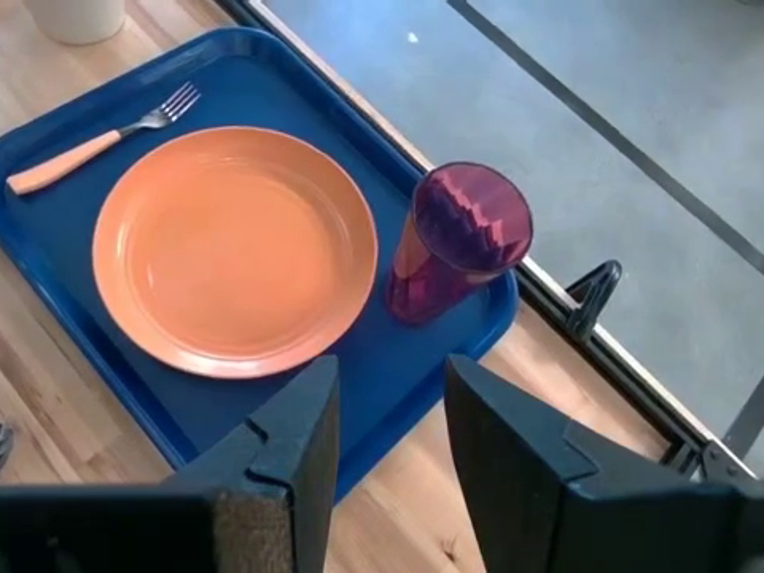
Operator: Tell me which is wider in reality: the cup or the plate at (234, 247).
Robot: The plate.
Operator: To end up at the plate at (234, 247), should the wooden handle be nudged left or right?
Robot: Right.
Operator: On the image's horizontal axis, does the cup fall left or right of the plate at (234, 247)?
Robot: Right.
